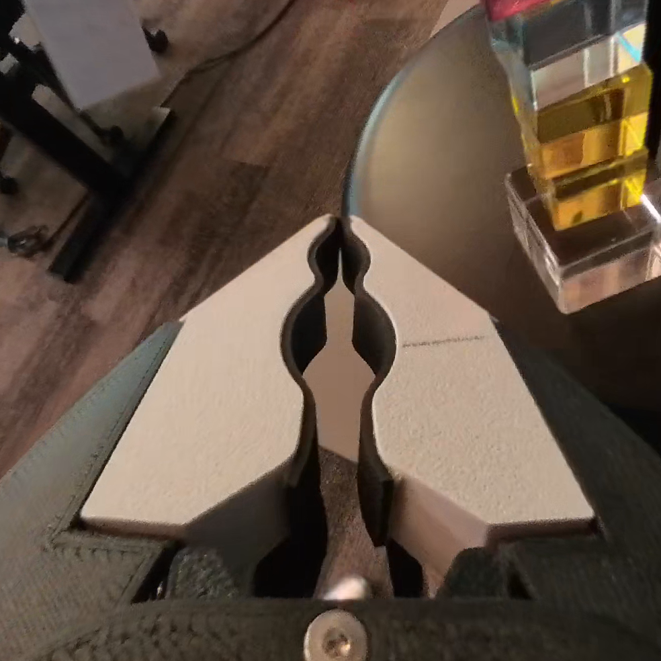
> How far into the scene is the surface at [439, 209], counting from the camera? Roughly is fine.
About 22 cm.
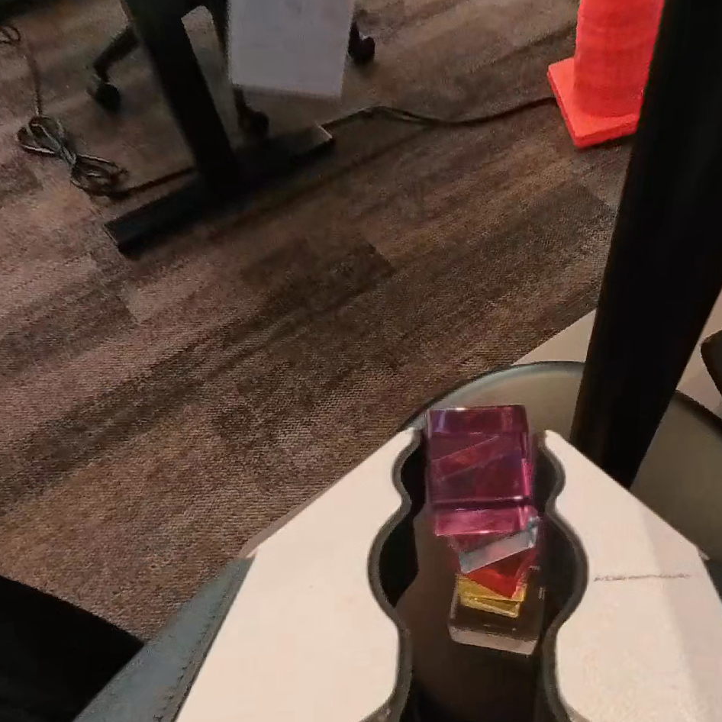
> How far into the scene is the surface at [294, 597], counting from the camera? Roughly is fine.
About 9 cm.
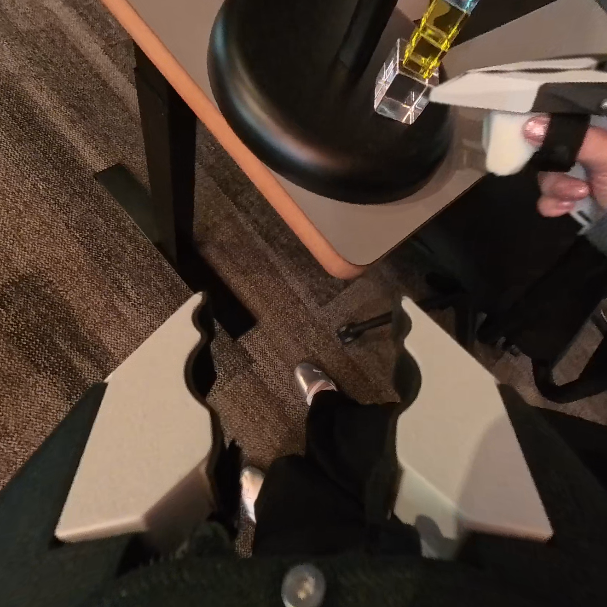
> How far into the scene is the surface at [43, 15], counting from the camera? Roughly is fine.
About 115 cm.
